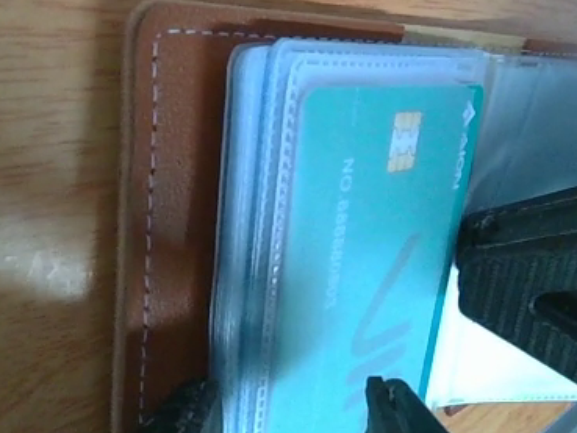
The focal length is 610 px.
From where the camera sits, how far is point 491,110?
0.128 meters

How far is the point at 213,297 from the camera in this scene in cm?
9.6

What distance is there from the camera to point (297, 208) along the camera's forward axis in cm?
9.5

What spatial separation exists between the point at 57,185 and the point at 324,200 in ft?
0.133

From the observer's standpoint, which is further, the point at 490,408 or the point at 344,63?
the point at 490,408

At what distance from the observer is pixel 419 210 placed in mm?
118

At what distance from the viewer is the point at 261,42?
8.7 centimetres

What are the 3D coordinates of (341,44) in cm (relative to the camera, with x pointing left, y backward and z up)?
(-0.8, -9.2, 2.6)

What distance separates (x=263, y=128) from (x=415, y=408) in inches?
1.69

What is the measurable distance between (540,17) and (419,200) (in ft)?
0.240

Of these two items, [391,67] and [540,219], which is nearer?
[391,67]

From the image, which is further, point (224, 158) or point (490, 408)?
point (490, 408)

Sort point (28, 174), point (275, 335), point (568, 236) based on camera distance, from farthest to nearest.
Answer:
1. point (568, 236)
2. point (275, 335)
3. point (28, 174)

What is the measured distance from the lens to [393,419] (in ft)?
0.258

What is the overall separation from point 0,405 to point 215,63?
0.055 m

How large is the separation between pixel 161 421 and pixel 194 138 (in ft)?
0.125

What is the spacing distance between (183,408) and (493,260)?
0.244 ft

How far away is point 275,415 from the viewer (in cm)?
10.6

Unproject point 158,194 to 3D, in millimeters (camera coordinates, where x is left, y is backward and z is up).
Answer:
(18, -87, 3)

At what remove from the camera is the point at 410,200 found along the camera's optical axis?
0.378ft

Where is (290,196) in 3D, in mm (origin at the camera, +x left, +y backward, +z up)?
(0, -93, 3)

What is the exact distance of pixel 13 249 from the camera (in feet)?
0.256

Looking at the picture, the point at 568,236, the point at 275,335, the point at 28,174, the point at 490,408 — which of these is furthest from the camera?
the point at 490,408
